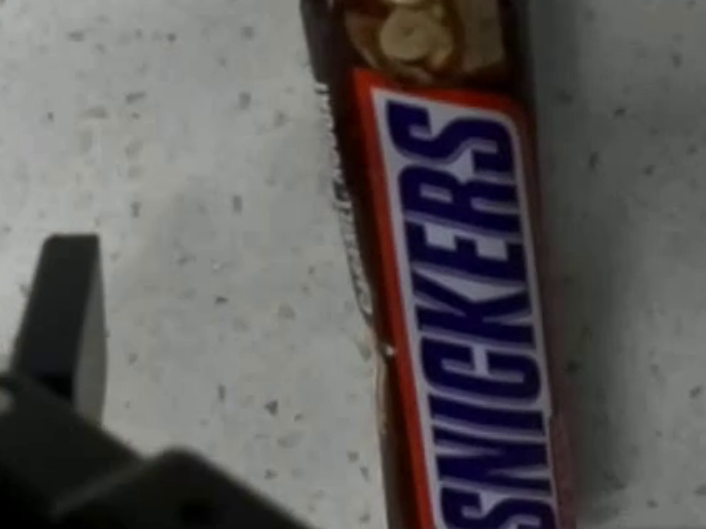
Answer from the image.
depth to pixel x=641, y=441 (millimetres) = 224
pixel x=563, y=130/pixel x=154, y=508 closer to camera = pixel x=154, y=508
pixel x=318, y=193 distance from lens (millimetres) = 201
